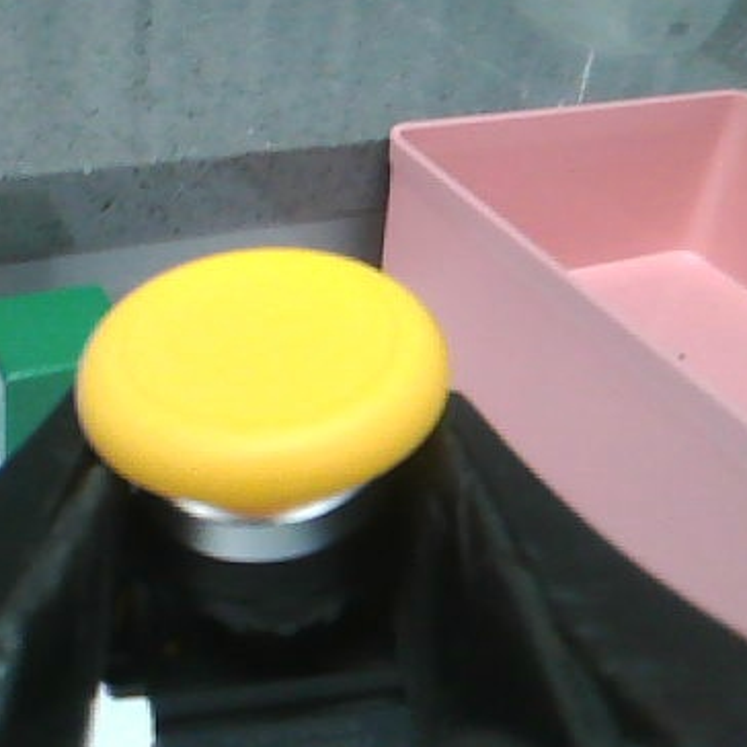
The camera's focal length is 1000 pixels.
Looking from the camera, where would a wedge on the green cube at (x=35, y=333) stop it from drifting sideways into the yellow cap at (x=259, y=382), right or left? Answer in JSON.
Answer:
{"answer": "right"}
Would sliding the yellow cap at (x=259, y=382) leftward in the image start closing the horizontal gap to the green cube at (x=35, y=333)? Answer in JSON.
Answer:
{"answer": "yes"}
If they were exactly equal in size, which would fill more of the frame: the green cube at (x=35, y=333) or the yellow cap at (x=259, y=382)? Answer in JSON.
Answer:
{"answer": "the yellow cap"}
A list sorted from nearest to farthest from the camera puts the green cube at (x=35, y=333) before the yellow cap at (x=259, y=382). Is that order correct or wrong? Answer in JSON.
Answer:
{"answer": "wrong"}
